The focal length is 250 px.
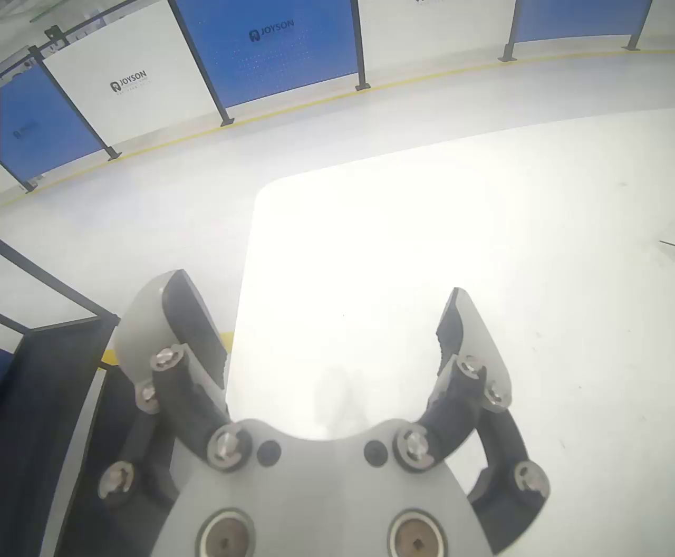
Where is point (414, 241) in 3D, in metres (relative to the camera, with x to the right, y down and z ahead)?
(0.107, -0.046, 0.311)

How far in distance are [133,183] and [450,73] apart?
311.3 cm

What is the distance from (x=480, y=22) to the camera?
2.034m

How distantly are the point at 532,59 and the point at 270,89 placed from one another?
2.558 m

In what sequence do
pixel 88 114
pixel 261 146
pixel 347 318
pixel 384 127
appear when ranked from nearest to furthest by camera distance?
pixel 347 318, pixel 384 127, pixel 261 146, pixel 88 114

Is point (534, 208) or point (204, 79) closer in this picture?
point (534, 208)

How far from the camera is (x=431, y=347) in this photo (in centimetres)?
23.2

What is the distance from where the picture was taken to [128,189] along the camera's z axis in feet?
7.040

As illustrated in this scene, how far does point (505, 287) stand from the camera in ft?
0.827

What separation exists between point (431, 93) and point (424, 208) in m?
2.404

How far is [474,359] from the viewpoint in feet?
0.273

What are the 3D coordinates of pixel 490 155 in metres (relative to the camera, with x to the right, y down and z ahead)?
(0.250, -0.190, 0.376)

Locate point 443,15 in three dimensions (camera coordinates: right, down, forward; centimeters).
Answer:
(100.8, -229.7, 200.6)

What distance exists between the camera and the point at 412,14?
199.9cm

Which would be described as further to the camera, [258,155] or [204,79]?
[204,79]

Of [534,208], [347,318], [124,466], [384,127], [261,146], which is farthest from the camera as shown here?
[261,146]

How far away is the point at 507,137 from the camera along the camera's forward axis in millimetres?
393

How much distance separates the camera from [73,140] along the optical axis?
2.523 metres

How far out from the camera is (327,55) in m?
2.221

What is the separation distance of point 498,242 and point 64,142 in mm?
4098

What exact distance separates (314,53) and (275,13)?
0.432m

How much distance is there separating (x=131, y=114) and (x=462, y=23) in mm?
3306

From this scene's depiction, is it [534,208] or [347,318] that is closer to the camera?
[347,318]
